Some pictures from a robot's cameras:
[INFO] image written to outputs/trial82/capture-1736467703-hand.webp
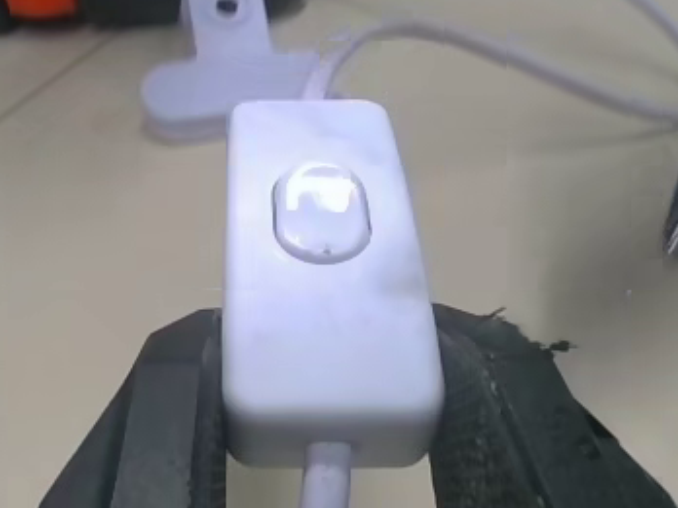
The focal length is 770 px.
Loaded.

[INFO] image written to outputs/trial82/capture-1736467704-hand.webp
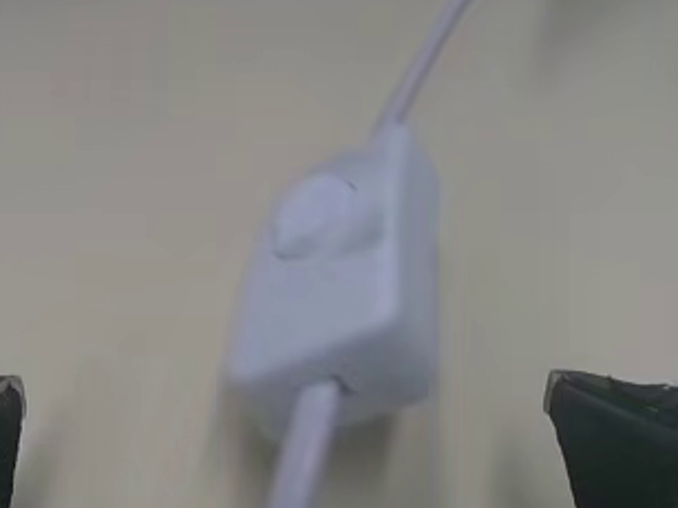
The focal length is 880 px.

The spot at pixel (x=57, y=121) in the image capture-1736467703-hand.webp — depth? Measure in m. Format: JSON {"result_m": 0.290}
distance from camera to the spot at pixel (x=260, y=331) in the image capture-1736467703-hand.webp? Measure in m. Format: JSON {"result_m": 0.083}
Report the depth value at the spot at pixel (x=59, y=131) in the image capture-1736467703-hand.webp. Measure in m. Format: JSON {"result_m": 0.285}
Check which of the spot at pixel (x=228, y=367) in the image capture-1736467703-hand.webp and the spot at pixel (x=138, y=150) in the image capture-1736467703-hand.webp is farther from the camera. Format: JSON {"result": "spot at pixel (x=138, y=150) in the image capture-1736467703-hand.webp"}
